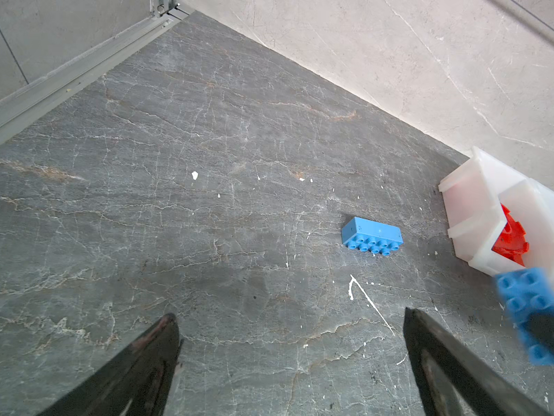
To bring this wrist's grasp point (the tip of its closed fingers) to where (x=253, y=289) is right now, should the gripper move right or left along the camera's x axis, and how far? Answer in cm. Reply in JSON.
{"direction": "left", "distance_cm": 2.8}

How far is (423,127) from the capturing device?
0.514 m

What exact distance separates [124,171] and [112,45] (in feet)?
0.920

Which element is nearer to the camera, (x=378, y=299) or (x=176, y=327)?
(x=176, y=327)

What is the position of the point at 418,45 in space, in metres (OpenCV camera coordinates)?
(0.269, -0.287, 0.405)

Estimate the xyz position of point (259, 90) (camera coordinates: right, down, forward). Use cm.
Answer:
(-2.6, -17.8, 37.2)

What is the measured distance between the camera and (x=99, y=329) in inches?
7.04

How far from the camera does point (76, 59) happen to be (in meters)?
0.348

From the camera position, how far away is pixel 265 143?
0.318 meters

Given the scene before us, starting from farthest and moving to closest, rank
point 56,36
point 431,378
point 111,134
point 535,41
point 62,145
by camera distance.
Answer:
point 535,41 > point 56,36 > point 111,134 > point 62,145 > point 431,378

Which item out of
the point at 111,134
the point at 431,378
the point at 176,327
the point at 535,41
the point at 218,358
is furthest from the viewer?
the point at 535,41

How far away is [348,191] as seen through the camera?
12.68 inches

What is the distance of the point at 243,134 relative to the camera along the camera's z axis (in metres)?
0.313

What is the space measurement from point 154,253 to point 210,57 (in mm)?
307

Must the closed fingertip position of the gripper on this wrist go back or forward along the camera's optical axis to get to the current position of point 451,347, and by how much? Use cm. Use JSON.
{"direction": "back", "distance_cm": 3.1}

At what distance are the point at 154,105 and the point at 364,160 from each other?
0.305m

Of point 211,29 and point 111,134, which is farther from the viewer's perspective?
point 211,29

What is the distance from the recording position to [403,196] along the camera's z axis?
35.4cm

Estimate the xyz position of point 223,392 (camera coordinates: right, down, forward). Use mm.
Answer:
(-38, 126, 181)

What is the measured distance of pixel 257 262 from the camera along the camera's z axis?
23.5 centimetres

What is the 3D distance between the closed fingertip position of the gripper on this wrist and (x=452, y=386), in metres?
0.053

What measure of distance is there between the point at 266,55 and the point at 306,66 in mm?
99

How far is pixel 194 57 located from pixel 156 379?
1.289ft

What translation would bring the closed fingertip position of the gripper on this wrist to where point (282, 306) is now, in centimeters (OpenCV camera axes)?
(-0.1, 3.8, 12.5)

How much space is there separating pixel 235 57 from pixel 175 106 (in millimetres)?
165

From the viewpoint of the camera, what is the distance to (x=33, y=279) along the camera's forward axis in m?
0.182

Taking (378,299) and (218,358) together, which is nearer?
(218,358)
